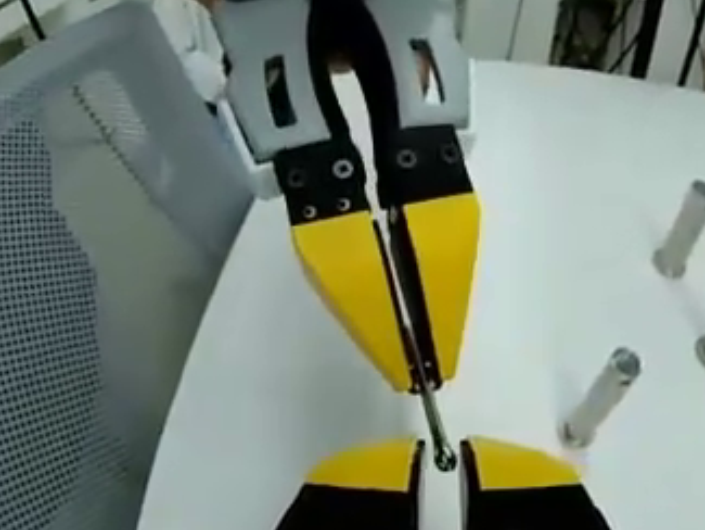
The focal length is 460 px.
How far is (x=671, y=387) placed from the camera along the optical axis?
192mm

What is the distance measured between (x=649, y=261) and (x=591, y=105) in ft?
0.762

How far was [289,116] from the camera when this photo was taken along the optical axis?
0.123 metres

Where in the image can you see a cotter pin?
(432, 409)

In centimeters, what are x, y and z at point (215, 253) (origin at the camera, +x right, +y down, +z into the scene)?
(-10.1, -0.8, 32.8)

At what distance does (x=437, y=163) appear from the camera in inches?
4.71

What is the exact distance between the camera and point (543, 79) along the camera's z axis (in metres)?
0.455

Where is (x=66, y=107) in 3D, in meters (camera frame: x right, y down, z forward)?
(-0.175, -0.088, 0.226)

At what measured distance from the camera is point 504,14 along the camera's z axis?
1.676 m

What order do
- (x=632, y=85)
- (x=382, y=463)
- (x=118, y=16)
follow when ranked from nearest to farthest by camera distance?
(x=382, y=463), (x=118, y=16), (x=632, y=85)

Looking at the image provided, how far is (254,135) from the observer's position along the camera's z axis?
11.9 cm

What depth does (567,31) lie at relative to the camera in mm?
1731

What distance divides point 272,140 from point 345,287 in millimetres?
44

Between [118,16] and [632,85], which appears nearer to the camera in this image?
[118,16]

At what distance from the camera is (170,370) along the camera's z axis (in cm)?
28.8

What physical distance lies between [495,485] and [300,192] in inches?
3.25

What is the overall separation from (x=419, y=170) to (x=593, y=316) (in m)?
0.171

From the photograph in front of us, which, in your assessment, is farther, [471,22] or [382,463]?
[471,22]
